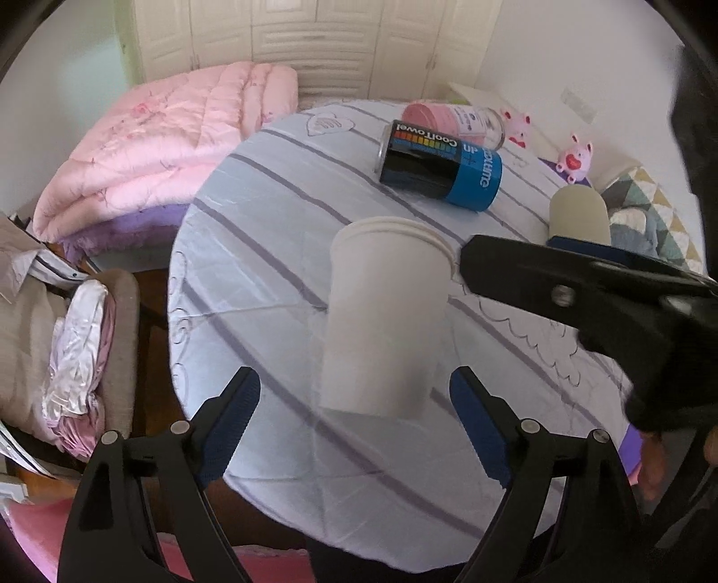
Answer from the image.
### If I'm looking through this camera, how far away is the round striped tabletop at [269, 251], in centimetres? Leave out the unit.
19.8

### Tell me how far it is between the spot at pixel [455, 238] and the round striped tabletop at [269, 251]. Answer in centimetres. Leave out the unit.
15.5

### Can you tell how far the spot at pixel [525, 132] is from the camera, in centimetres? Leave out the unit.
51.1

### the spot at pixel [266, 334] or the spot at pixel [176, 122] nearer to camera
spot at pixel [266, 334]

### Given the spot at pixel [455, 238] and the spot at pixel [291, 129], return the one closer to the camera.
spot at pixel [455, 238]

### In three-dimensional space, how far apart are the spot at pixel [266, 334] and the spot at pixel [357, 319], in centimetres? Leave out the unit.
7.3

### Distance of the spot at pixel [357, 319] from the lens, in centimetres? Leave out the unit.
12.3

